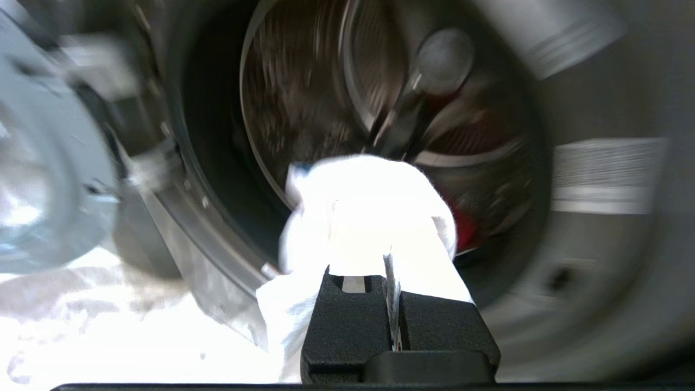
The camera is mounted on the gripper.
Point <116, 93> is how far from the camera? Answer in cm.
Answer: 37.3 cm.
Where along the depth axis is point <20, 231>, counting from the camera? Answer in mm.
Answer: 474 mm.
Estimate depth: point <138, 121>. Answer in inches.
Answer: 16.2 in.
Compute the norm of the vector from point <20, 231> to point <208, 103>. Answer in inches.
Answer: 12.5 in.
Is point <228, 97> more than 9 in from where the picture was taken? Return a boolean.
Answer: True
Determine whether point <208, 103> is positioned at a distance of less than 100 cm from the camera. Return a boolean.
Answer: True
